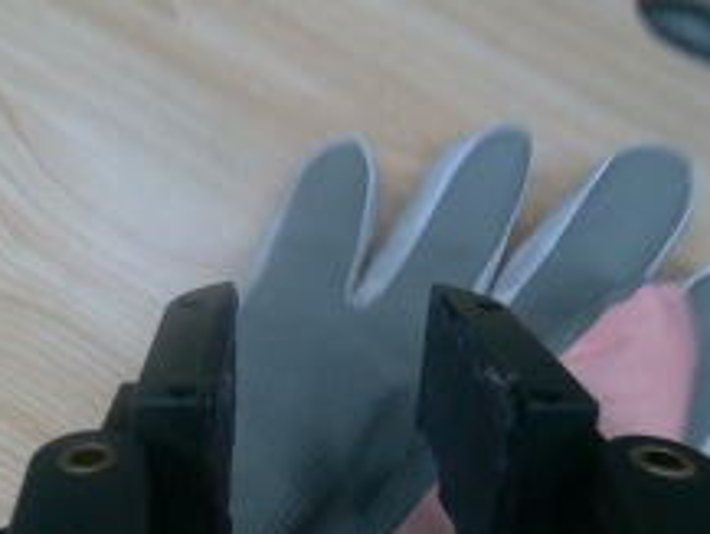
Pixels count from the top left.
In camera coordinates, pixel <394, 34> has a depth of 0.23 m.
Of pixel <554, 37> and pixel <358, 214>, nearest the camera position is pixel <358, 214>.
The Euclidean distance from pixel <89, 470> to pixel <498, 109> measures 0.19 m.
